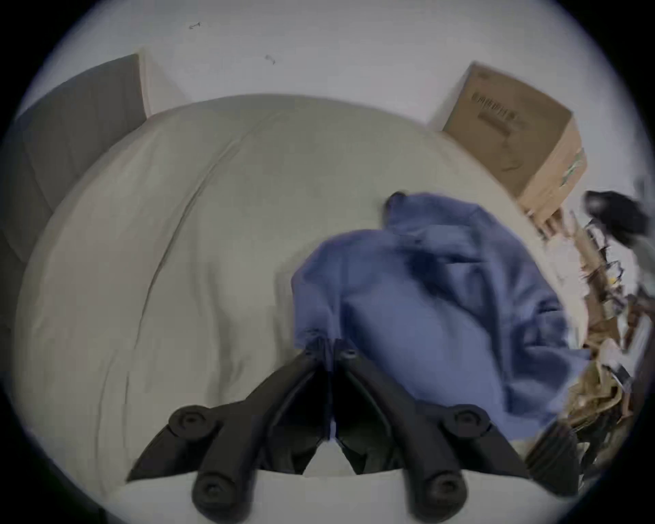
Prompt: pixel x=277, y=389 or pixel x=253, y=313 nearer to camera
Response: Looks like pixel x=277, y=389.

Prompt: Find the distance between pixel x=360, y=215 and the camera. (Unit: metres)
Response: That's 0.228 metres.

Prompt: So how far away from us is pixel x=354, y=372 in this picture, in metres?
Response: It's 0.074 metres away.

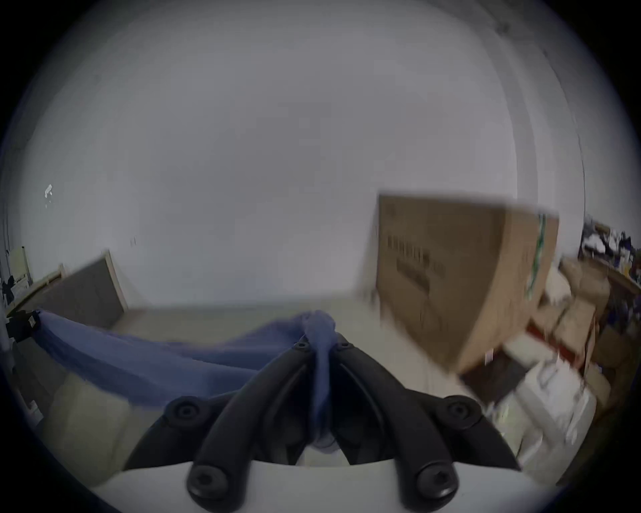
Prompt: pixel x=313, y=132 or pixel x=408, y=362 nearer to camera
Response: Looks like pixel x=408, y=362.

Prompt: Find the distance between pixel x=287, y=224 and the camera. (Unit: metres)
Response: That's 0.792 metres.

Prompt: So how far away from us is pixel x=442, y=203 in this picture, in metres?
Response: It's 0.428 metres away.

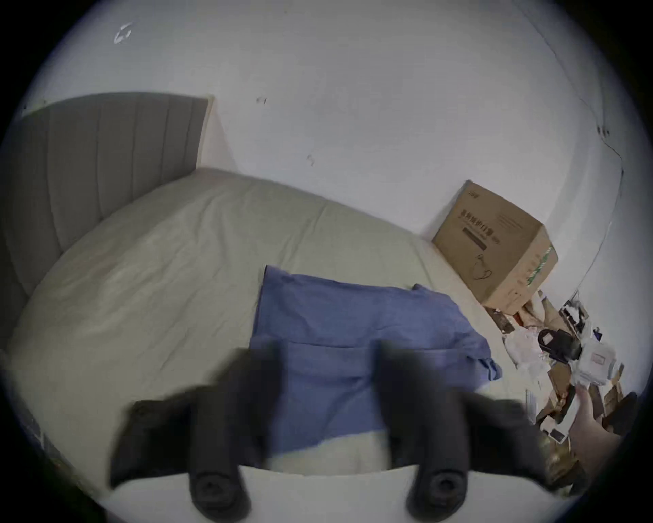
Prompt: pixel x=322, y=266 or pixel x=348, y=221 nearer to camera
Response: Looks like pixel x=322, y=266.

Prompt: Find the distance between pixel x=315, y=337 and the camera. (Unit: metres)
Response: That's 0.312 metres.

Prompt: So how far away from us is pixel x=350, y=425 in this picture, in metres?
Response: It's 0.197 metres away.

